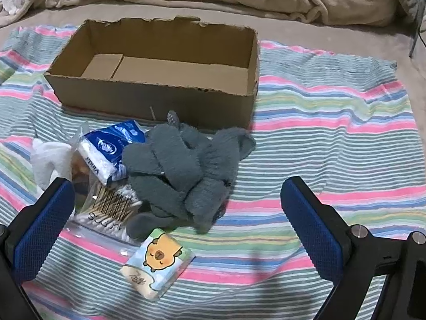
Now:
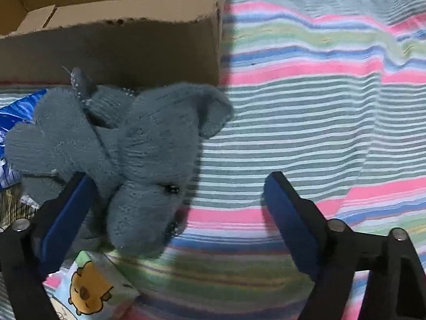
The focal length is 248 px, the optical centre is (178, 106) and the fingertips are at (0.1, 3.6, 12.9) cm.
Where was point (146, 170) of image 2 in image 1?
[218, 171]
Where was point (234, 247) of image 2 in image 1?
[256, 221]
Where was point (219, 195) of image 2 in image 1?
[246, 192]
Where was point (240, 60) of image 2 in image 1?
[260, 115]
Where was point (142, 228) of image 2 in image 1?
[212, 203]
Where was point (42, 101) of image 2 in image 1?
[154, 130]
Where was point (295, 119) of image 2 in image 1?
[290, 151]
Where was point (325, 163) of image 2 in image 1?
[306, 176]
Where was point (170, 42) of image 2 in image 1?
[229, 104]
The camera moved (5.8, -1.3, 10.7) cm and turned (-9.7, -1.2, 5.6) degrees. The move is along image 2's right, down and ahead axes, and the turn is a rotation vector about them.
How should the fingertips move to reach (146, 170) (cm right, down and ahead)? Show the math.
Match in image 1: (218, 171)
Lens distortion: small
Corrected for the turn = (218, 171) rotated by (9.7, 1.2, -5.6) degrees = (226, 124)
Parallax in x = 226 - 146 = 80 px
Pixels from centre = 226 - 178 = 48 px
Depth = (focal length · move right - pixels from centre · move ahead) / parallax = (248 · 5.8 - 48 · 10.7) / 80 = (1438.4 - 513.6) / 80 = 924.8 / 80 = 11.6 cm
Right of the camera = (x - centre x) · depth / focal length = (146 - 178) · 11.6 / 248 = -1.5 cm
Down from the camera = (y - centre y) · depth / focal length = (170 - 106) · 11.6 / 248 = 3.0 cm
From the fingertips = (right, down, depth) - fingertips = (-1.5, 3.0, 11.6) - (0.1, 3.6, 12.9) = (-1.6, -0.6, -1.3) cm
Between the fingers? yes
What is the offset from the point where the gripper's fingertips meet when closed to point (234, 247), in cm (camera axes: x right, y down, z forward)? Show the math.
Match in image 1: (256, 221)
Lens distortion: large, but it has little effect on this depth
Corrected for the turn = (256, 221) rotated by (9.7, 1.2, -5.6) degrees = (265, 166)
Parallax in y = 166 - 247 = -81 px
Pixels from centre = 166 - 106 = 60 px
Depth = (focal length · move down - pixels from centre · move ahead) / parallax = (248 · (-1.3) - 60 · 10.7) / (-81) = (-322.4 - 642) / (-81) = -964.4 / (-81) = 11.9 cm
Right of the camera ≈ 3.1 cm
Down from the camera ≈ 7.9 cm
From the fingertips = (right, down, depth) - fingertips = (3.1, 7.9, 11.9) - (0.1, 3.6, 12.9) = (3.0, 4.3, -1.0) cm
Between the fingers? no
